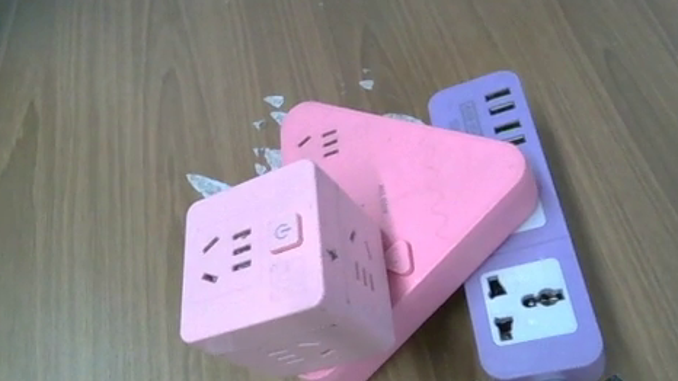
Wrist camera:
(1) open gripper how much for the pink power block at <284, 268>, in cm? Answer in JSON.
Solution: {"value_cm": 7.9}
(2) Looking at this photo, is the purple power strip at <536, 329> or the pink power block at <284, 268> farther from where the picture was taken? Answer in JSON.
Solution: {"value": "purple power strip"}
